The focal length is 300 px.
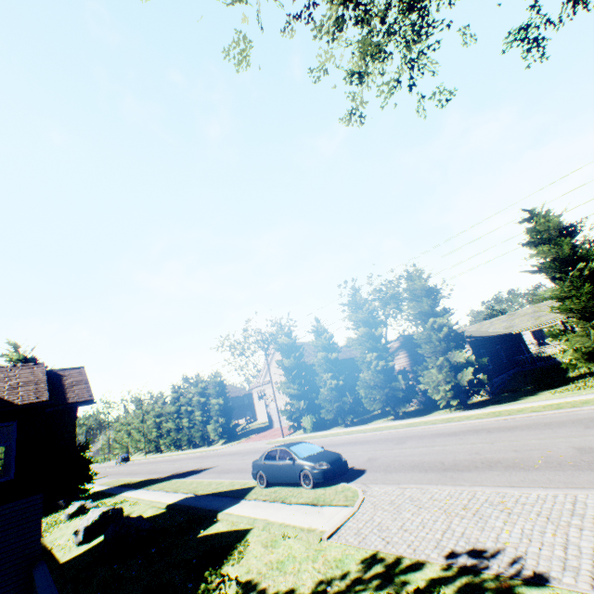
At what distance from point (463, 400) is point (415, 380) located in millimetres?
6193

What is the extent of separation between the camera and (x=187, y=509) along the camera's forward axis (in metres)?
13.5

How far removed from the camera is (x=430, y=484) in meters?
9.18

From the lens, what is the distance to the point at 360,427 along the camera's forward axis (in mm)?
24500

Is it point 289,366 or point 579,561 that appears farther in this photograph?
point 289,366

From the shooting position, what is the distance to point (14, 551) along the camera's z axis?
10500mm

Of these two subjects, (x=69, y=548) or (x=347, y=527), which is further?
(x=69, y=548)

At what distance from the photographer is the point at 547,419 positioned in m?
13.0

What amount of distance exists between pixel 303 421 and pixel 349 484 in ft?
64.3

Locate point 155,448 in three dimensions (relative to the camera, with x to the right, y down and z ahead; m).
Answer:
(-28.98, 31.07, 60.81)

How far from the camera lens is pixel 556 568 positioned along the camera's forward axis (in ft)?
15.4

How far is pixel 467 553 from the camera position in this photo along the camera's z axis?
18.3ft

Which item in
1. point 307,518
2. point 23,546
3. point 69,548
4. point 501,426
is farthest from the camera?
point 69,548

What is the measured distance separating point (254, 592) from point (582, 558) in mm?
5936

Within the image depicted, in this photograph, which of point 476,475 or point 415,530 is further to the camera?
point 476,475

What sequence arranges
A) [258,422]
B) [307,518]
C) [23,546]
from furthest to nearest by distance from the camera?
1. [258,422]
2. [23,546]
3. [307,518]

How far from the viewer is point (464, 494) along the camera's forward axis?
797 cm

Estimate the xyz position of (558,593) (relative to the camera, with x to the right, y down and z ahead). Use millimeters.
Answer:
(3742, 4247, 4254)

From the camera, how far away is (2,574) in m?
10.1

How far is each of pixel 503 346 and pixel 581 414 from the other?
1994 centimetres

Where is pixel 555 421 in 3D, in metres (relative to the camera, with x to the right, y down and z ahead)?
(10.81, 5.22, 12.42)

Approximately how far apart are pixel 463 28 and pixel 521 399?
20.1 m

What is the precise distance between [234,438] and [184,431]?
12.7 m
